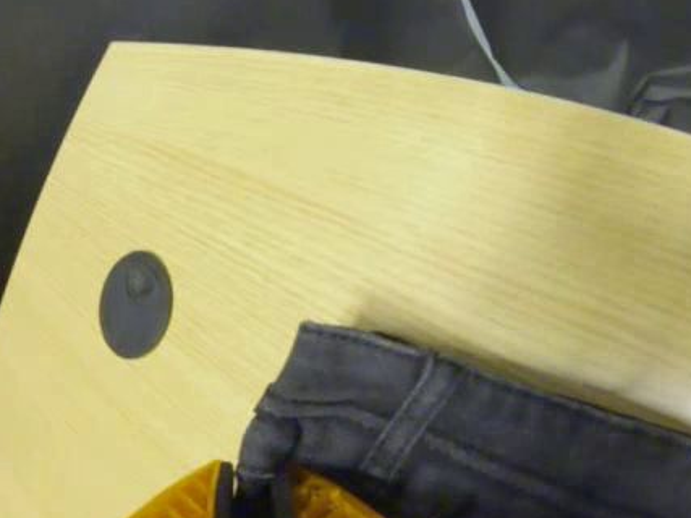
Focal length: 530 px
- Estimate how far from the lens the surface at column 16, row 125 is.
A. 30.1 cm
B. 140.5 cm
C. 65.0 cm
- A
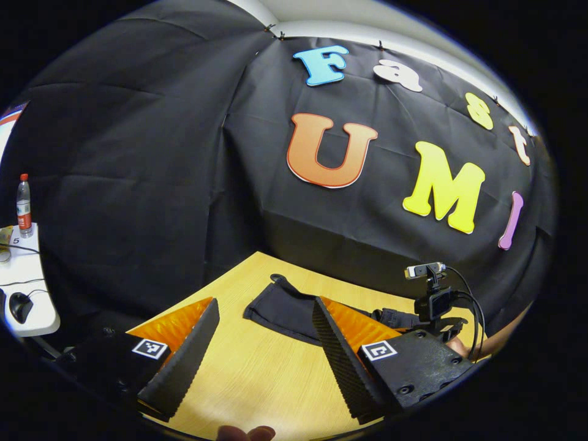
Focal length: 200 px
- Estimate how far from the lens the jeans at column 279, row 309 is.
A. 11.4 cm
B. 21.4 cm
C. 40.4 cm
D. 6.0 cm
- C
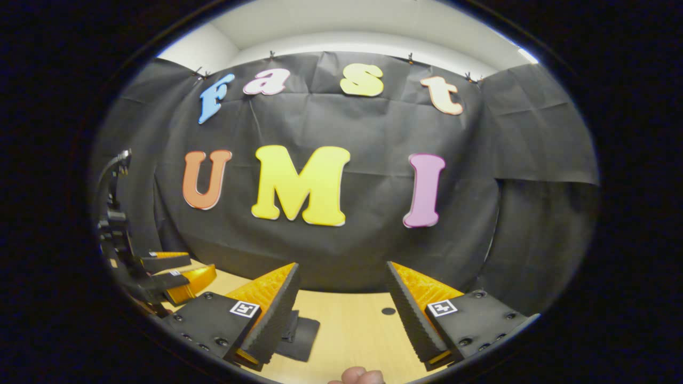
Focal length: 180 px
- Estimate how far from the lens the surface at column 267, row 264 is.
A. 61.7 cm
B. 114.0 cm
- A
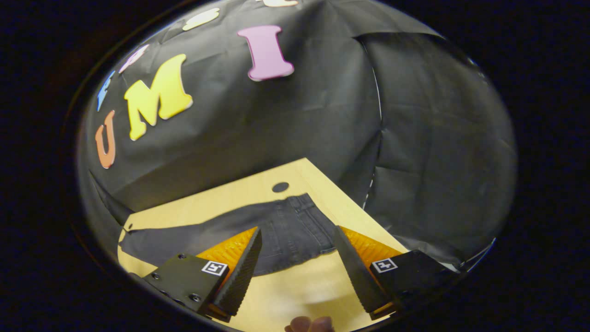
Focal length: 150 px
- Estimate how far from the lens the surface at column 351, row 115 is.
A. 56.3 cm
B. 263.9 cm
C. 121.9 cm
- A
